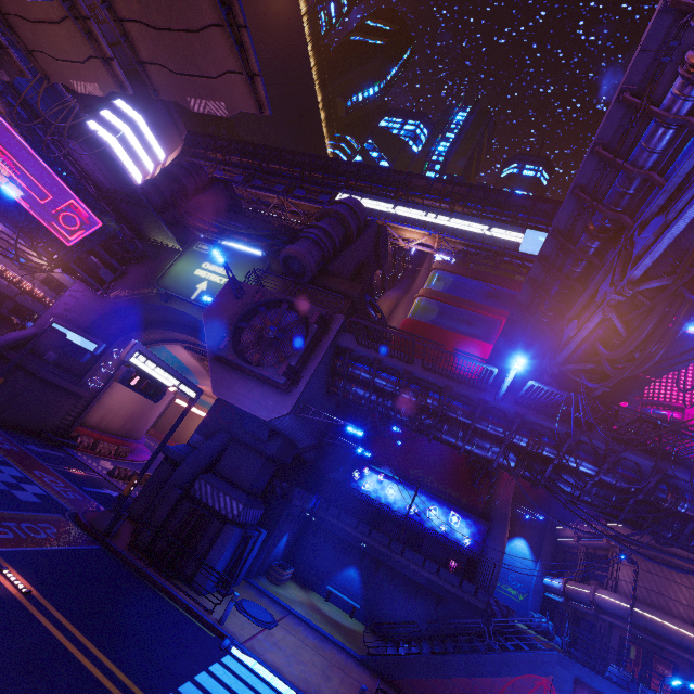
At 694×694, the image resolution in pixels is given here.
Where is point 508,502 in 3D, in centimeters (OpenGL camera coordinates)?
(1455, -1406, -3136)

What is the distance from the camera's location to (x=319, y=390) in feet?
58.4

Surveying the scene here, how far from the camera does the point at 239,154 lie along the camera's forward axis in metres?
56.0

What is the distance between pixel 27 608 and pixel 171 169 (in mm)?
31733

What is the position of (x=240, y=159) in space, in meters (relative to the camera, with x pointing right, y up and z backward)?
(-17.51, 30.66, -56.88)

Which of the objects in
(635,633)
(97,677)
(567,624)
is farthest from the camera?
(567,624)

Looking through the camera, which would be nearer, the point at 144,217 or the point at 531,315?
the point at 531,315

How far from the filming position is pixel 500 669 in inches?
615

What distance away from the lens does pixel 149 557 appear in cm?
1514

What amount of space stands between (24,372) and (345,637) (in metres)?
26.9

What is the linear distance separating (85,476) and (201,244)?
59.6ft

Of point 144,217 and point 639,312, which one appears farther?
point 144,217

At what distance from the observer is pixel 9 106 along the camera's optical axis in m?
18.1

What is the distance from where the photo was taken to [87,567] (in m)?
12.3

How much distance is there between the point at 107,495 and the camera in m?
21.0

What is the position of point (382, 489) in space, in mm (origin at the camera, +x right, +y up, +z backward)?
(3234, -13086, -31844)

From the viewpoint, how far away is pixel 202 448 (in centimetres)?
1923

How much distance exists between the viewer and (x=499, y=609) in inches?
877

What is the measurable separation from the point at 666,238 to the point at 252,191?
5740 cm

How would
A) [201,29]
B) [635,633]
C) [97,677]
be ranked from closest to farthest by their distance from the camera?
[201,29] → [97,677] → [635,633]

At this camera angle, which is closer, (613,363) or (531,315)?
(613,363)

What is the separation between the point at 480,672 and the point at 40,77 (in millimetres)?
34403

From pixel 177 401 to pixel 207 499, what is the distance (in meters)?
62.0
